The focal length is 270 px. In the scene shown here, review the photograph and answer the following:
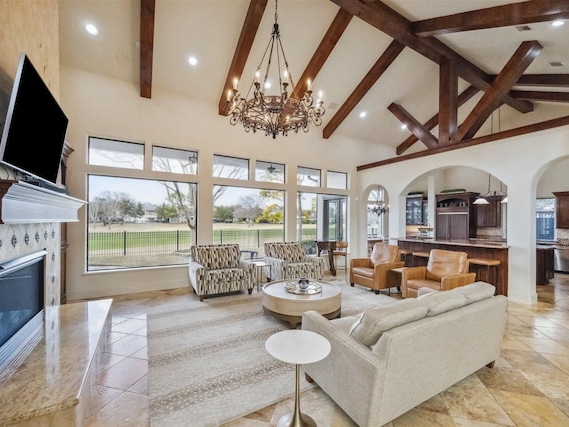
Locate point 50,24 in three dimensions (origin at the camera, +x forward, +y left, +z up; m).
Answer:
(2.96, 2.56, 2.07)

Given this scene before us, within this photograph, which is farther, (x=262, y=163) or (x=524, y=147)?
(x=262, y=163)

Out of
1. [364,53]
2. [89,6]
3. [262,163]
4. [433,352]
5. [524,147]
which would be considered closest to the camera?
[433,352]

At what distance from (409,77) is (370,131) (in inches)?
71.5

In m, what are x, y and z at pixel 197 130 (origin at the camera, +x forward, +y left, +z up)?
(5.71, 1.84, 1.75)

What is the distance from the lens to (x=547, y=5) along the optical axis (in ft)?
11.0

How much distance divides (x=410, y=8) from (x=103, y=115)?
5480 millimetres

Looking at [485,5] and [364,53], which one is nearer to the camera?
[485,5]

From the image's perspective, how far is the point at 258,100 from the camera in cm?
338

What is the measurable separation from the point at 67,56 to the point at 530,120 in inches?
422

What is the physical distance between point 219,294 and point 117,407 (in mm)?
2940

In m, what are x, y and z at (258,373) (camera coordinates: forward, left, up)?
(2.47, 0.24, -1.46)

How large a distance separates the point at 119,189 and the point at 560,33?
25.4 feet

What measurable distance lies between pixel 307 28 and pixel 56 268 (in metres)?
5.35

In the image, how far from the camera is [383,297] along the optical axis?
485 centimetres

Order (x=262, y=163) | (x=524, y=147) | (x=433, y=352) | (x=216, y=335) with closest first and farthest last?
(x=433, y=352), (x=216, y=335), (x=524, y=147), (x=262, y=163)

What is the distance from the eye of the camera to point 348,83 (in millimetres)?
6203

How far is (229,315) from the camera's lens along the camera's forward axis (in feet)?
12.8

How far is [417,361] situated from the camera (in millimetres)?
1806

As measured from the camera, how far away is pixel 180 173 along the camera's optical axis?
5574 mm

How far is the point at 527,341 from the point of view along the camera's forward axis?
3.14 meters

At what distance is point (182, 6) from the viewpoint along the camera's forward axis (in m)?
4.12

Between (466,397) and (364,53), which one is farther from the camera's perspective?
(364,53)
